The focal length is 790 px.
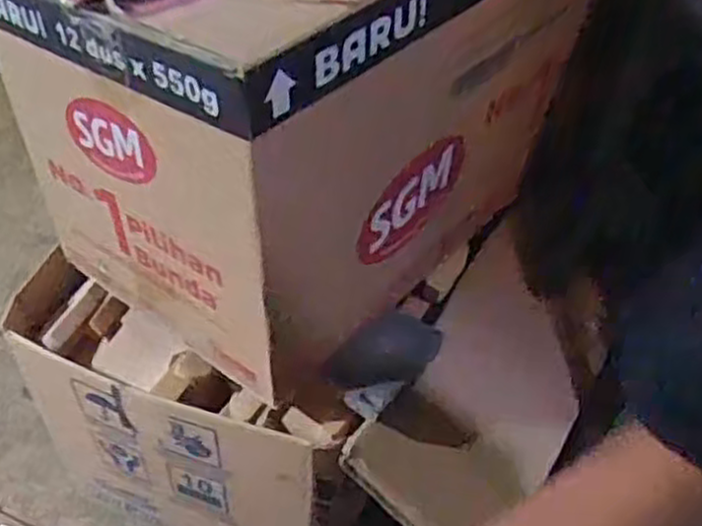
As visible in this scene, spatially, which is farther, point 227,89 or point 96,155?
point 96,155

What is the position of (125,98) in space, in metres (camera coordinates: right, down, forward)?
(-0.126, -0.091, 0.429)

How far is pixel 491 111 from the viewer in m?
0.569

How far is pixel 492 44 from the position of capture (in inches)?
20.62

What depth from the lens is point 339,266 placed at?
0.593 meters

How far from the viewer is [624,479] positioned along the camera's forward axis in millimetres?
418

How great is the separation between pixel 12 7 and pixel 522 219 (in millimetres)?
420

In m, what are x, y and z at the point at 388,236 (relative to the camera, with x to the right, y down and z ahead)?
(0.023, -0.017, 0.543)

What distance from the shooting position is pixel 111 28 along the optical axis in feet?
1.318

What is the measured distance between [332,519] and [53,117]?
1.186 feet

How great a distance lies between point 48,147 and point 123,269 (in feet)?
0.334

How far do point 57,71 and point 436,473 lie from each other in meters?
0.366

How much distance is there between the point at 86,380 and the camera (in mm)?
579

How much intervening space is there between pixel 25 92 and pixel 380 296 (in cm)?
29.5

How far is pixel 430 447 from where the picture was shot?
56.2cm

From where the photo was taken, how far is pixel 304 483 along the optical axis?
0.558 metres

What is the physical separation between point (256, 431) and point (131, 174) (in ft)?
0.647

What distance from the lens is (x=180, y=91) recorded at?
0.391 metres

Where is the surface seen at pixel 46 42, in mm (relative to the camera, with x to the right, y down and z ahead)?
(-180, -130, 452)
